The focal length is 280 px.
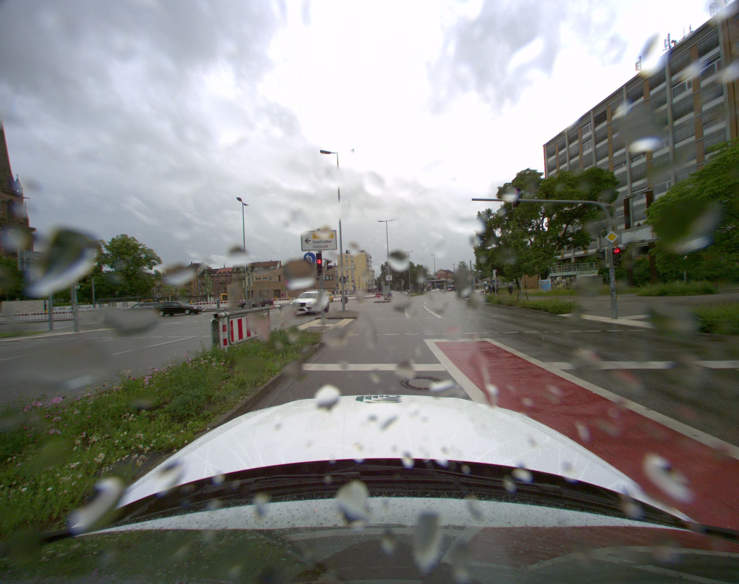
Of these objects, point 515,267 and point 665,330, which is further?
point 515,267

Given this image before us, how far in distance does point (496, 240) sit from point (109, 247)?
308 feet

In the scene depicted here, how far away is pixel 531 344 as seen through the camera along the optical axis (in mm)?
7529

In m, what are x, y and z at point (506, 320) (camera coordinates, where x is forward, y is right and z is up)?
(13.16, 6.28, -1.43)

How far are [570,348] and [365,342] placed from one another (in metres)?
5.41

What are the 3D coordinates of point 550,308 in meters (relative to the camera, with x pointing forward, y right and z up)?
(16.20, 10.27, -1.02)

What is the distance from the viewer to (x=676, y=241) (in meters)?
14.0

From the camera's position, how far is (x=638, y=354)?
6.09 metres

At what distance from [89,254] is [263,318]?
102709 millimetres

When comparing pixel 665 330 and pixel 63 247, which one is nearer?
pixel 665 330

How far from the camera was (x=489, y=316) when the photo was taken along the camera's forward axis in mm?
15336

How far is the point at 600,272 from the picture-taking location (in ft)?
104

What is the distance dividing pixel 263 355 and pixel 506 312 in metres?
15.9

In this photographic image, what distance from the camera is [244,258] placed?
31.8m

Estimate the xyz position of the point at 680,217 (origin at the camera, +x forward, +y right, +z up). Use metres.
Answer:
(12.32, 13.61, 3.22)

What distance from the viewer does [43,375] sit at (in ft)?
18.4

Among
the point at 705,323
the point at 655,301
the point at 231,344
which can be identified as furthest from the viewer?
the point at 655,301

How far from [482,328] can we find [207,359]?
30.5 feet

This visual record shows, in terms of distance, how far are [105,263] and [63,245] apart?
9.67 meters

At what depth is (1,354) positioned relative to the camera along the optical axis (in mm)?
8540

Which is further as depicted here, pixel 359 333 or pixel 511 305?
pixel 511 305

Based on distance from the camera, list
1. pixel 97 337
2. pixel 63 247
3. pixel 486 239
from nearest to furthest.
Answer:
pixel 97 337, pixel 486 239, pixel 63 247

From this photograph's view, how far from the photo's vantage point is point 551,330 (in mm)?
9859
